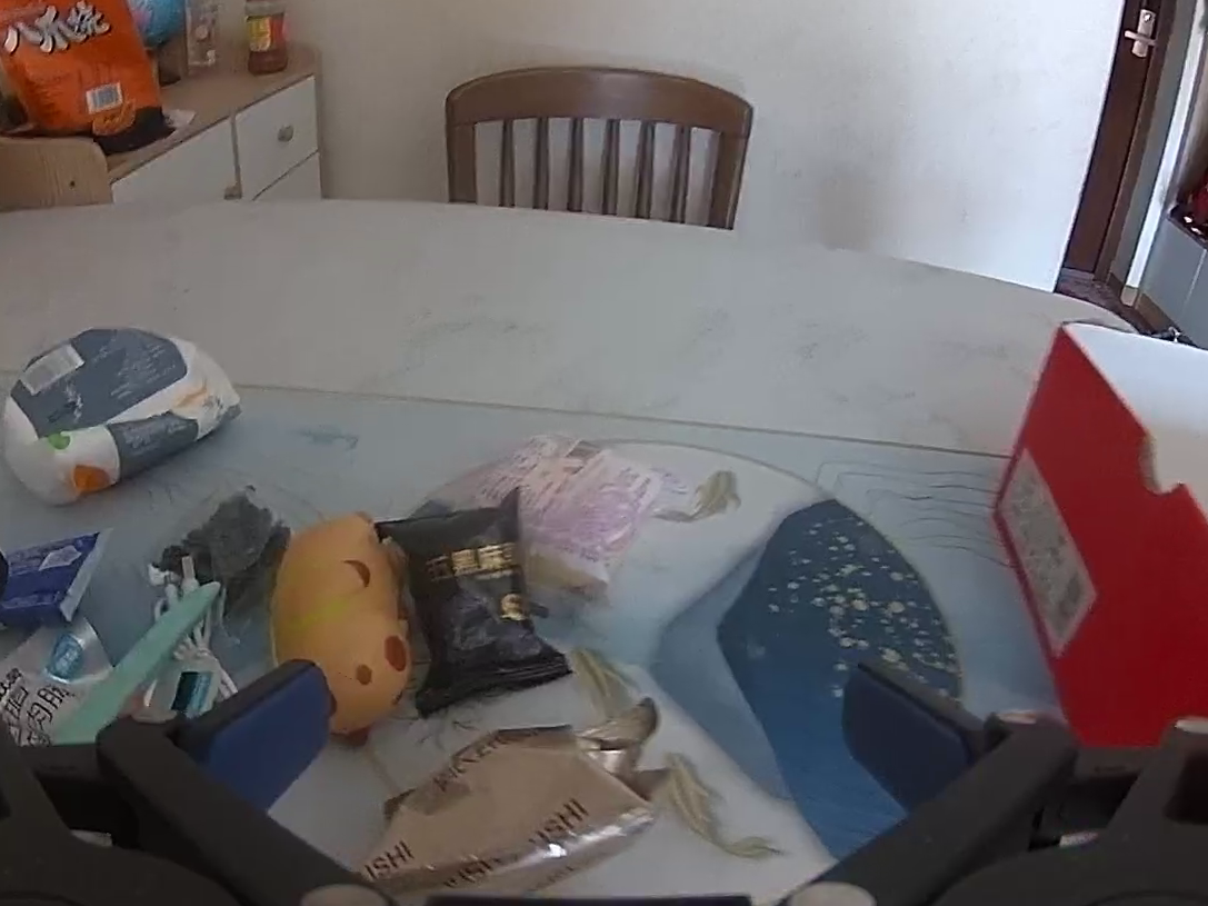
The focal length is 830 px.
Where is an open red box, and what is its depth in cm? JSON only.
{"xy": [1199, 560], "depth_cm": 21.7}
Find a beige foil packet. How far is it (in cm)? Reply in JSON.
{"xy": [510, 816], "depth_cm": 20.1}
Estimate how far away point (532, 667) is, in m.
0.29
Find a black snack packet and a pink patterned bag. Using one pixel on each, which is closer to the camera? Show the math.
Black snack packet: pixel (482, 616), depth: about 28.1 cm
Pink patterned bag: pixel (577, 505), depth: about 31.4 cm
Compare the depths: 28.1 < 31.4
Closer: black snack packet
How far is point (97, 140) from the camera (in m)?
0.72
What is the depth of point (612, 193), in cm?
124.9
